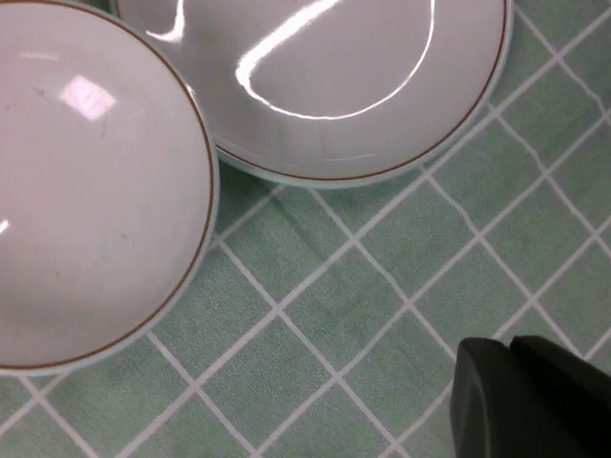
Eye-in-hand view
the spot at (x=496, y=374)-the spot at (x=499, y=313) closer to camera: The spot at (x=496, y=374).
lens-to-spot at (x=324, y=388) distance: 9.9 inches.
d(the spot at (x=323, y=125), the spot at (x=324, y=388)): 4.6 inches.
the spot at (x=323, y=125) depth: 10.3 inches.
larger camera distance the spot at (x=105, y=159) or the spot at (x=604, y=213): The spot at (x=604, y=213).
